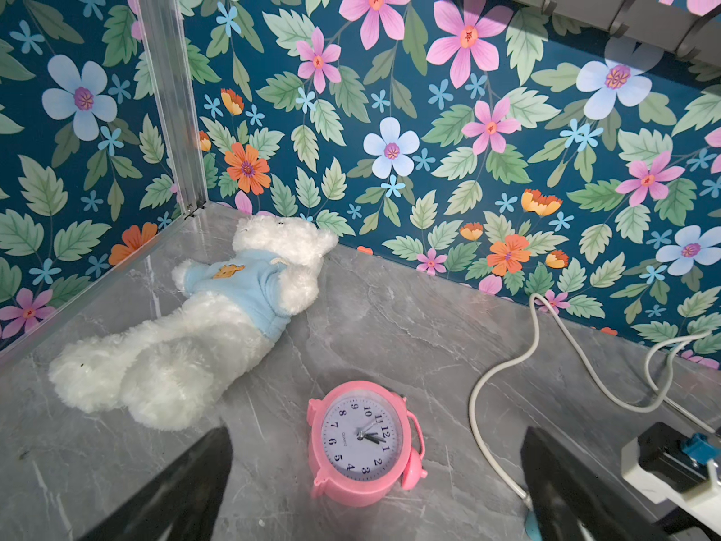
How far is the white teddy bear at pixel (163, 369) in front of your fingers, counting only the direction they point?
[A] 7.4 inches
[B] 4.2 inches
[B]
How far is the pink alarm clock in front of your fingers, counting only the direction they point?
[A] 1.2 inches
[B] 5.0 inches
[C] 1.9 inches
[D] 3.1 inches
[B]
The pink alarm clock sideways from the fingers: how far?
Left by 0.8 inches
is the white teddy bear left of the jaws
[A] No
[B] Yes
[B]
To point my fingers straight at the pink alarm clock, up or down in my image?
[A] down
[B] up
[A]
